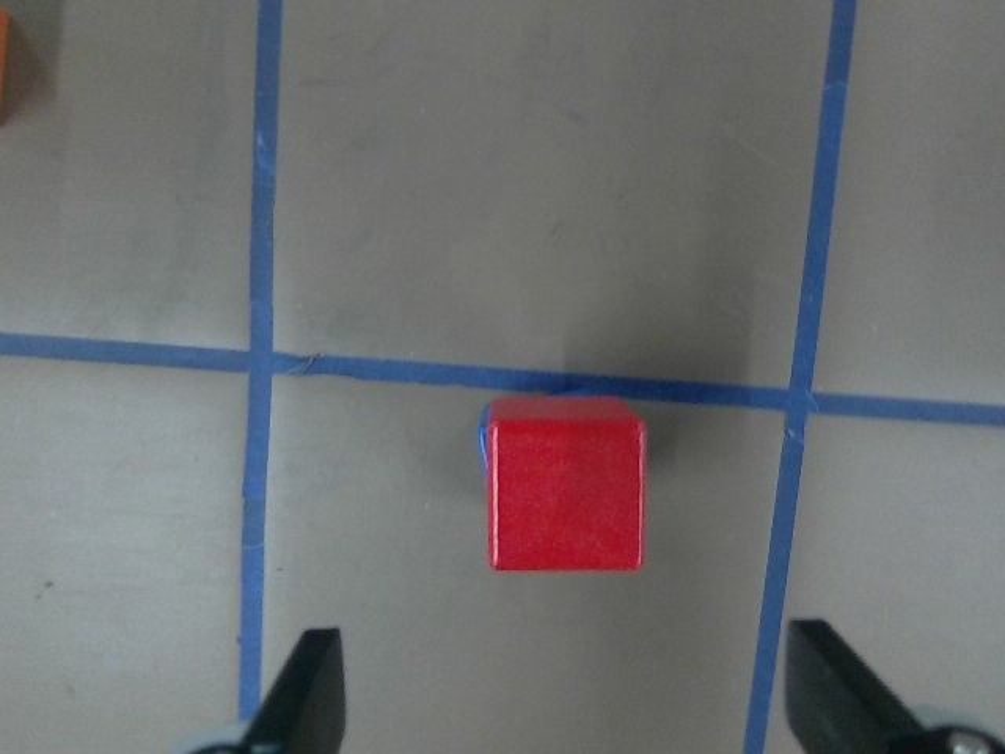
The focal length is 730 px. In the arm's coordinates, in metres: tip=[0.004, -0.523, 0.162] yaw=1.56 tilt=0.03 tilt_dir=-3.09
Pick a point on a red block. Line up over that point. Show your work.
Red block: at (567, 456)
Where the gripper would land: (545, 548)
Offset right in the picture ≈ 0.008 m
Offset up in the picture ≈ 0.029 m
Picture right, in the arm's axes = (cos(yaw), sin(yaw)) = (cos(1.56), sin(1.56)) = (0.011, 1.000)
Picture up, in the arm's axes = (-sin(yaw), cos(yaw)) = (-1.000, 0.011)
Move = offset right × picture right + offset up × picture up = 0.008 × (0.011, 1.000) + 0.029 × (-1.000, 0.011) = (-0.029, 0.008) m
New position = tip + move = (0.004, -0.523) + (-0.029, 0.008) = (-0.025, -0.515) m
Length of the move = √((-0.029)² + 0.008²) = 0.030 m
Already lined up (within 0.02 m)? 0.030 ≥ 0.02, so no
